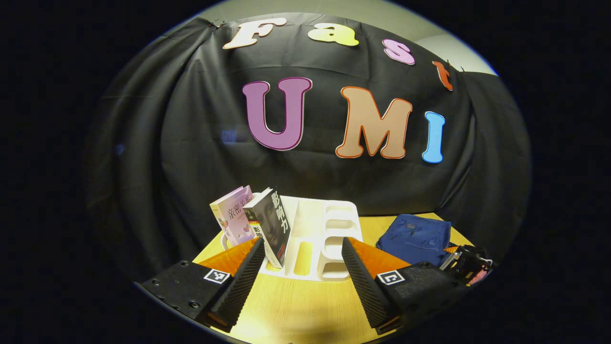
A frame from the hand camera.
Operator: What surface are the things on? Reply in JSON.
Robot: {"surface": "yellowish wooden tabletop"}
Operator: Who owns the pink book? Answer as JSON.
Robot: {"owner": null, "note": "can't tell from the photo"}
Operator: Which is nearer to the camera, would you say: the surface at column 357, row 209 or the pink book @ column 231, row 220?
Robot: pink book @ column 231, row 220
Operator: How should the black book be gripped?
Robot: Hold it firmly across its closed covers so the pages don't fall open.
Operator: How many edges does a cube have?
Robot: A cube has 12 edges.
Operator: How far off is the white bookshelf @ column 315, row 239 from whoever took this picture? (Unit: centimetres) Just the number.
Robot: 51.0
Operator: Using depth, how far is the pink book @ column 231, row 220 from the schoolbag @ column 415, row 236? (Unit: centimetres) Just the number.
Robot: 58.5
